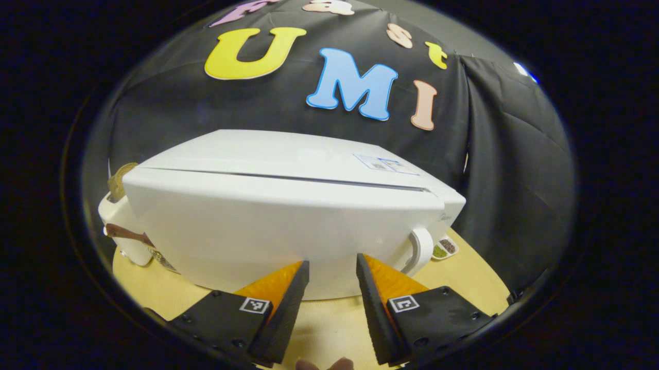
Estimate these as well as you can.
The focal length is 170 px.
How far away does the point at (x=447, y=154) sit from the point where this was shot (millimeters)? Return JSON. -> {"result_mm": 829}
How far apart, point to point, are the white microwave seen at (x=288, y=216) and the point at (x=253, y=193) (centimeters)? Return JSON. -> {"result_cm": 3.1}
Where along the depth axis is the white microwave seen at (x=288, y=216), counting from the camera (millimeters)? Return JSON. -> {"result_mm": 115}
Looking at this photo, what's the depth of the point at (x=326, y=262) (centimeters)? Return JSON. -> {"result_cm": 15.4}
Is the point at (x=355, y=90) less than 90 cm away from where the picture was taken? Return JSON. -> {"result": true}
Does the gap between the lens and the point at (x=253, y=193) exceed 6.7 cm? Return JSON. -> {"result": true}
